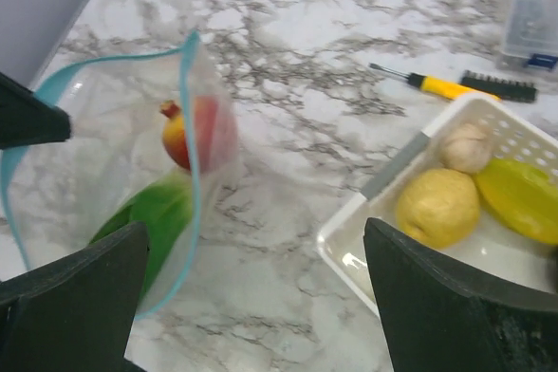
How far is the basket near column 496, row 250 beyond where the jaws currently end, along the gripper axis, in inches? 3.9in
How far is it from the fingertips to the starfruit near column 521, row 197, in inches? 11.6in
What lateral offset do the fingertips have to make up to be aligned with the yellow-handled screwdriver, in inches? right 7.4in
How far are you from the bag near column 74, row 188? Measure from the fingertips. (Unit: inches) 17.4in
Exercise: find the lateral displacement from the fingertips to the basket. (Unit: inches) right 9.0in
Along the approach direction, how far must the gripper still advance to reach the yellow-handled screwdriver, in inches? 10.7in
